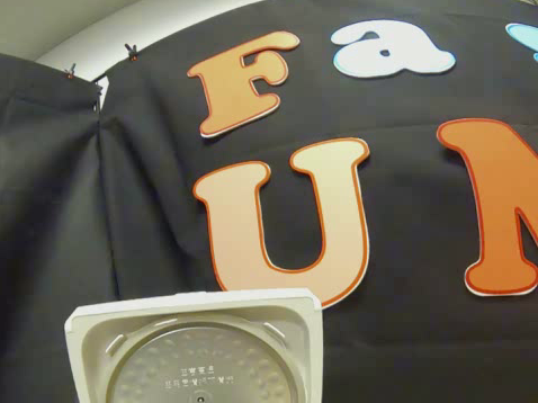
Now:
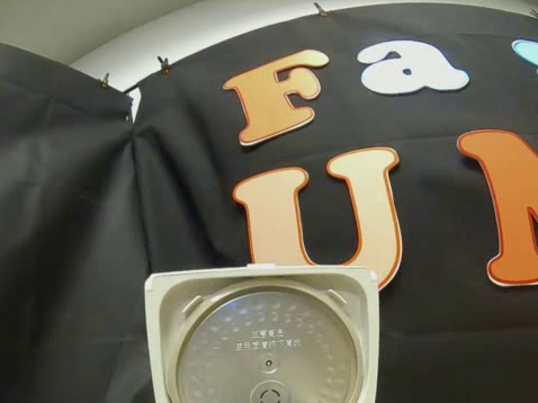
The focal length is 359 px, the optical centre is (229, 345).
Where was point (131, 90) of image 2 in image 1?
[99, 79]
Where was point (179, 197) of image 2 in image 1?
[143, 192]
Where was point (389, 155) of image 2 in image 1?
[359, 147]
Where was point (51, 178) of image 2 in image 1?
[9, 182]
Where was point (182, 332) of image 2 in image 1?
[108, 371]
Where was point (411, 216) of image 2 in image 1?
[381, 216]
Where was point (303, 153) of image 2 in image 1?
[266, 145]
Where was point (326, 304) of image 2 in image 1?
[261, 338]
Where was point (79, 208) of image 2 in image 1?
[39, 211]
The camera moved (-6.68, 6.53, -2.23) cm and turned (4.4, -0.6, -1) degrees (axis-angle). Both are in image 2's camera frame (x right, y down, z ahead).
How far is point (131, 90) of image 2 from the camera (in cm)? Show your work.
In image 1: (99, 79)
Lens distortion: too large to triangulate
Depth by eye ≈ 99.2 cm
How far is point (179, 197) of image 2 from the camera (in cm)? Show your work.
In image 1: (143, 192)
Lens distortion: too large to triangulate
Depth by eye ≈ 85.8 cm
